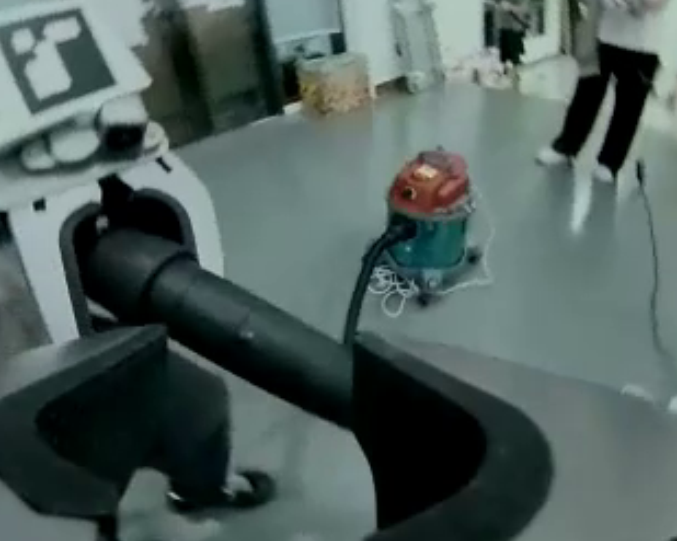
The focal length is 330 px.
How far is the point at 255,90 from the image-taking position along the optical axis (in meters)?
2.770

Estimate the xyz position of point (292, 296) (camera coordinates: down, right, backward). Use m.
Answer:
(0.108, -0.179, -1.345)

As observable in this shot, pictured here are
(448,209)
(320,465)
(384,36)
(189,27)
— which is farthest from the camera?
(384,36)

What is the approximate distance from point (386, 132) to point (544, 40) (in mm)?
6091

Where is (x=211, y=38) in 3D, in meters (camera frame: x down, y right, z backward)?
(-1.966, -1.035, -2.221)

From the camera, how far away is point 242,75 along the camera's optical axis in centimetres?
259.9

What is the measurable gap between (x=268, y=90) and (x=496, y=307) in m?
2.751

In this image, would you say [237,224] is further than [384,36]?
No

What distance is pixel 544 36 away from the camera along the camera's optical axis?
5518 mm

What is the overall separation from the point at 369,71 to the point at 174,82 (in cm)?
191.0

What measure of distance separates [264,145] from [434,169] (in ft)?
5.861

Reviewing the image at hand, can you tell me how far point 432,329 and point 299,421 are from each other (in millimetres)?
544

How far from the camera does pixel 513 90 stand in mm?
3312

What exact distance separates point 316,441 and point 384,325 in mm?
462

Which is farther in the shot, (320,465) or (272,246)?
(272,246)

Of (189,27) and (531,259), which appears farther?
(189,27)

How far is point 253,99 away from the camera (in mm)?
2810

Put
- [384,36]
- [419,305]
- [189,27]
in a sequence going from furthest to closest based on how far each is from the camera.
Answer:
[384,36]
[189,27]
[419,305]

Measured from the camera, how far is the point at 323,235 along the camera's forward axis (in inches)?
64.26

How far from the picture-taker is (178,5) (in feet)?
6.194

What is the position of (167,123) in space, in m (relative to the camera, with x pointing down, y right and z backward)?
(-1.241, -1.476, -2.427)

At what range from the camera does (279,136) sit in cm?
263.3

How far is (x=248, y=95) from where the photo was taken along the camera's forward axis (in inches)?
108.54
